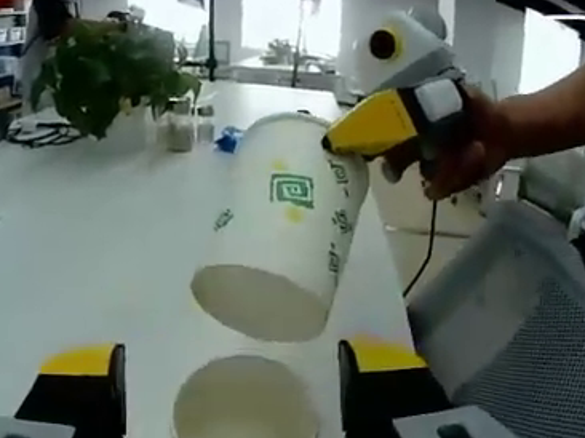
closer one? the point at (74, 67) / the point at (312, 146) The point at (312, 146).
Is the distance from the camera to the point at (234, 56) smaller than the distance from the camera to the point at (336, 205)? Nope
how much behind the point at (357, 378) is the point at (27, 355) The point at (27, 355) is farther by 13.8 centimeters.
Is distance camera to the point at (50, 307) smaller than 10 centimeters? Nope
distance the point at (50, 307) and the point at (312, 146) It's about 32.8 centimeters.
